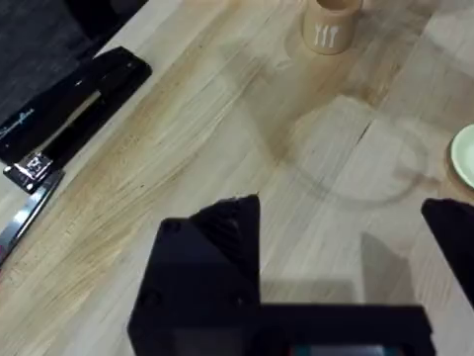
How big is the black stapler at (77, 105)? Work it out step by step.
True size ≈ 17.1 cm
Opposite edges: (4, 169), (135, 56)
Apparent size = √((135 - 4)² + (169 - 56)²) = 173 px
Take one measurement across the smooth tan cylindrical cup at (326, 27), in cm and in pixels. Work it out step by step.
True size ≈ 5.6 cm
Opposite edges: (303, 27), (355, 27)
Apparent size = 355 - 303 = 52 px
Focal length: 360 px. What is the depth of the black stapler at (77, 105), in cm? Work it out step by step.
Depth = focal length × true size / apparent size = 360 × 17.1 / 173 = 35.6 cm
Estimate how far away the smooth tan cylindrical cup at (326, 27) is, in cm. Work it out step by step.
Depth = focal length × true size / apparent size = 360 × 5.6 / 52 = 38.8 cm
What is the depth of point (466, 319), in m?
0.308
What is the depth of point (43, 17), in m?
1.567
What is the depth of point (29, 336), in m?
0.311
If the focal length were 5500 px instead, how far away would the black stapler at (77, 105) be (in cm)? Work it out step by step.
Depth = focal length × true size / apparent size = 5500 × 17.1 / 173 = 543.6 cm
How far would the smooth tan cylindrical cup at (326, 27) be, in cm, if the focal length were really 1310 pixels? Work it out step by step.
Depth = focal length × true size / apparent size = 1310 × 5.6 / 52 = 141.1 cm
